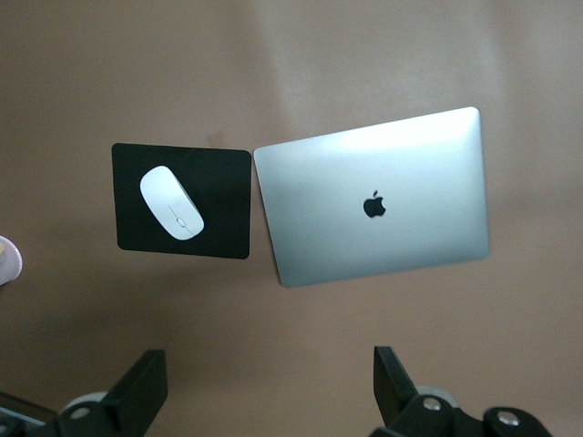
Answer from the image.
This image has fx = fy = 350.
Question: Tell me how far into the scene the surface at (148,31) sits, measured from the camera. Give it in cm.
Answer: Approx. 46.7 centimetres

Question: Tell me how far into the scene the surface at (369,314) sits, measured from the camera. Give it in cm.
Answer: Approx. 53.7 centimetres

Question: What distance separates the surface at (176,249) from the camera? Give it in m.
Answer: Approx. 0.536 metres

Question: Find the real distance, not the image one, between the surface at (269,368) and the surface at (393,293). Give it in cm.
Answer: Approx. 23.5 centimetres

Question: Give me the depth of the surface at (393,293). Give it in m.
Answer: Approx. 0.526 metres

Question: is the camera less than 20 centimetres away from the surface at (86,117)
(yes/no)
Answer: No

